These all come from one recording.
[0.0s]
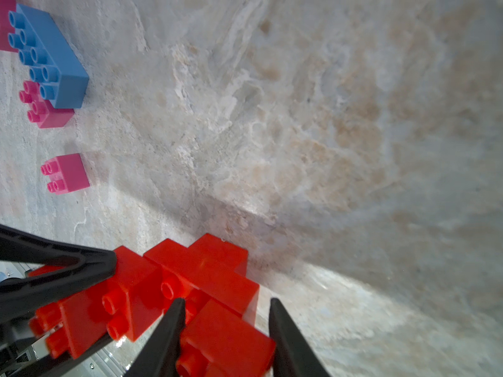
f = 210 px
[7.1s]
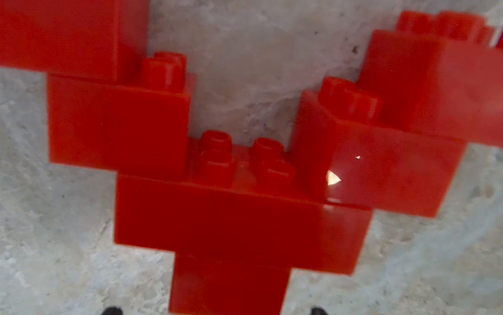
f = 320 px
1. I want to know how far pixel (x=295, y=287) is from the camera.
Roughly 0.13 m from the viewpoint.
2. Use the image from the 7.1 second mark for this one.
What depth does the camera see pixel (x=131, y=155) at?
About 0.07 m.
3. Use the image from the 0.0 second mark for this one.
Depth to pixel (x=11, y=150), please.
I'd say 0.27 m.
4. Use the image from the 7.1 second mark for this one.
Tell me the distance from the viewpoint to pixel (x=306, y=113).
Around 0.10 m.
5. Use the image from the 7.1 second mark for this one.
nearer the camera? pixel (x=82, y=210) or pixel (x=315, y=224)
Closer: pixel (x=315, y=224)
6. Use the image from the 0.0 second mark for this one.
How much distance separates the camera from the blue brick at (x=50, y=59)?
Roughly 0.13 m from the viewpoint.
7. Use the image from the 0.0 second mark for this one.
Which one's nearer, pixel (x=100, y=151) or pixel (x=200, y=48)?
Looks like pixel (x=200, y=48).
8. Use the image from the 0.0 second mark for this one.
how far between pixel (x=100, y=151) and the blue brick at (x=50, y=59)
0.07 m or so.
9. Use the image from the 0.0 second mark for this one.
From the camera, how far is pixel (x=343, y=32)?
Somewhere near 0.08 m.
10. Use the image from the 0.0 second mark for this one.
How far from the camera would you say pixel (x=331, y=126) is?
Pixel (x=331, y=126) sits about 0.09 m away.
